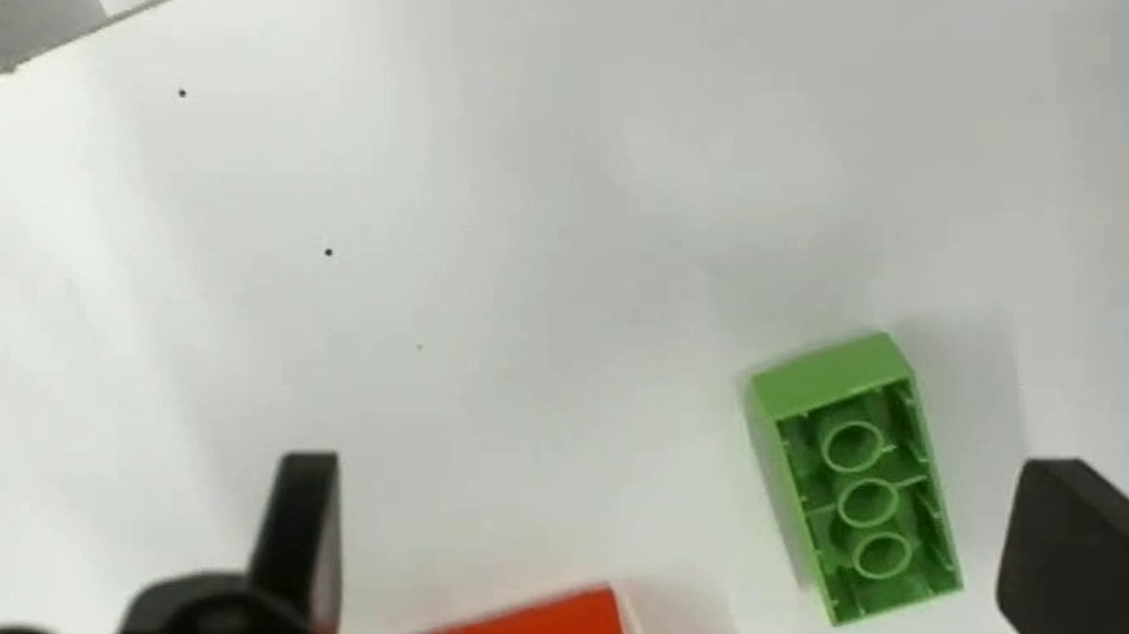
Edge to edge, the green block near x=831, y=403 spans 3.5 cm.
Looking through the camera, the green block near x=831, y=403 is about 26.5 cm away.
